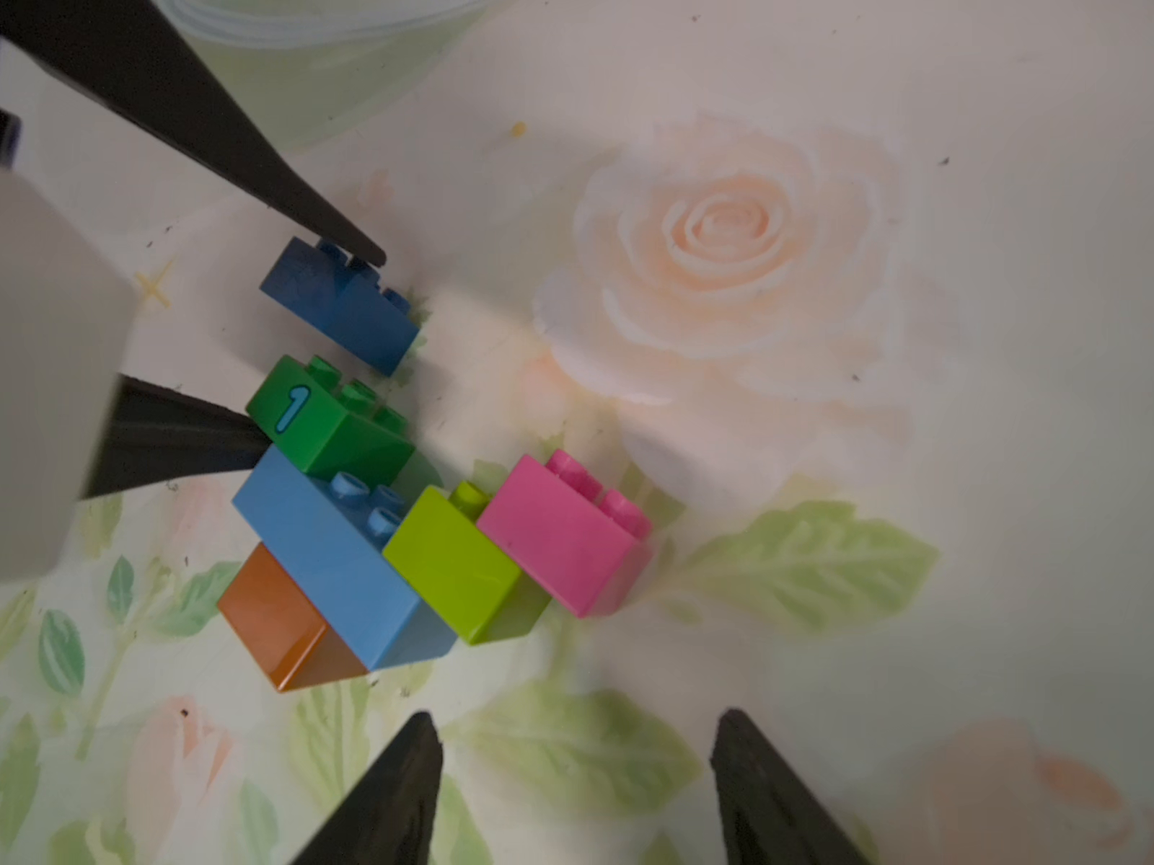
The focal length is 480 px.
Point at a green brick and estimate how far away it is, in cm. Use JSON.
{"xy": [326, 424], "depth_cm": 13.0}
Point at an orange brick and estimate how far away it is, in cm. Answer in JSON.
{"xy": [302, 656], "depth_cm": 12.0}
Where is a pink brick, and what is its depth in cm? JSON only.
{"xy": [576, 542], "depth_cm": 10.6}
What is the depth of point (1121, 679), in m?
0.097
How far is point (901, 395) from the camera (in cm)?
12.0
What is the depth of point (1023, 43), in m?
0.132
